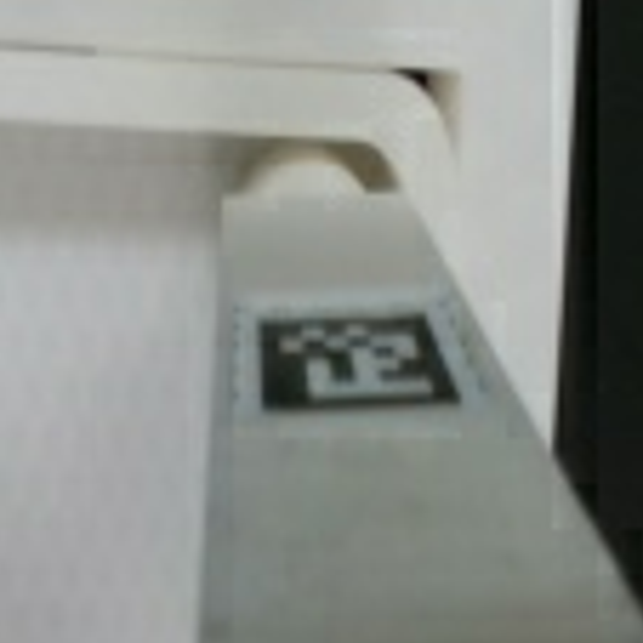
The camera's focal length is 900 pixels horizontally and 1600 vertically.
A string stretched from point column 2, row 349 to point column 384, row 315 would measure eleven centimetres.
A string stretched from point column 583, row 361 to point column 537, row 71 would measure five centimetres.
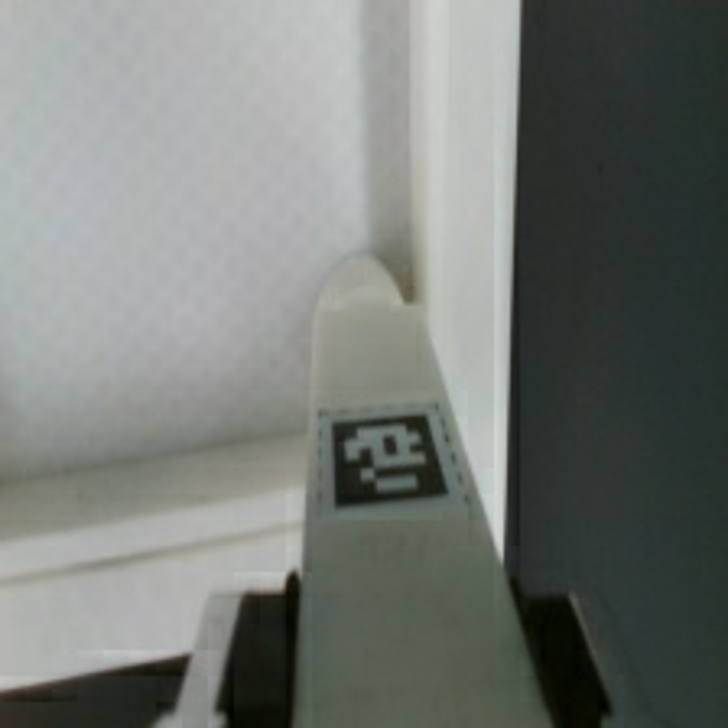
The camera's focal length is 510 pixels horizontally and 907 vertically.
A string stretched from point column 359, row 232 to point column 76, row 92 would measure nine centimetres.
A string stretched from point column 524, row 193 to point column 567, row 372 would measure five centimetres.
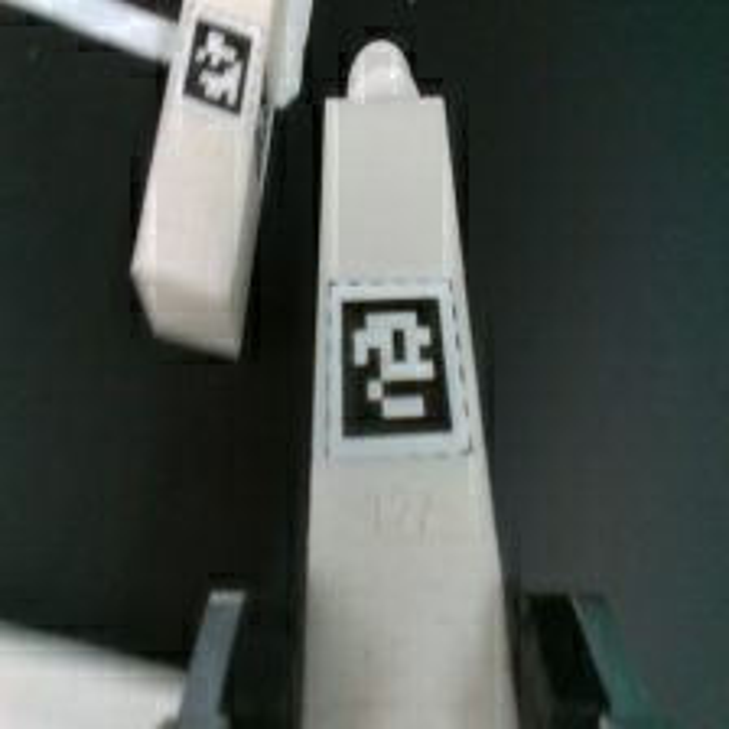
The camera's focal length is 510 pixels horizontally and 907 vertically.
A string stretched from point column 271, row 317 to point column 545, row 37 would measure fifteen centimetres.
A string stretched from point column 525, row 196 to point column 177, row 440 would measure sixteen centimetres.
